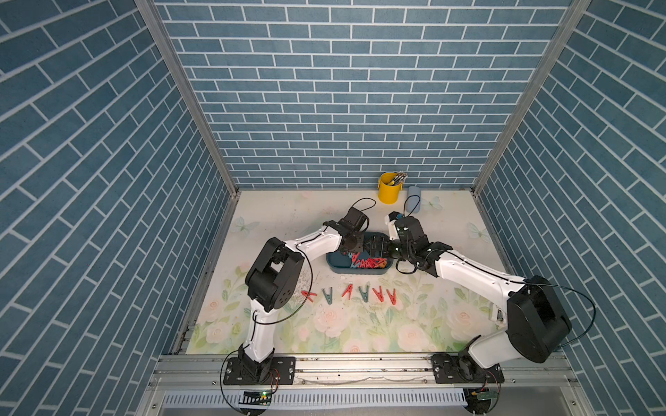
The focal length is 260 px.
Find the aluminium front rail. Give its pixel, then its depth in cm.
(168, 372), 76.1 cm
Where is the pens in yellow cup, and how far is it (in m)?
(399, 179), 1.054 m
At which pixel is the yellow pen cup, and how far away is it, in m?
(389, 193), 1.148 m
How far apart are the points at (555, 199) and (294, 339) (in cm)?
93.9
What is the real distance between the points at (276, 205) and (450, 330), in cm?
86.1
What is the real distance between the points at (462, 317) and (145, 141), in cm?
111.4
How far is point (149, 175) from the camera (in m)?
0.734
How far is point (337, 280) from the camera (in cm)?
93.8
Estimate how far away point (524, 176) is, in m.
0.945
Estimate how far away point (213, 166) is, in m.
1.099
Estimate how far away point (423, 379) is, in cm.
74.0
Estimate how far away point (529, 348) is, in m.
0.450
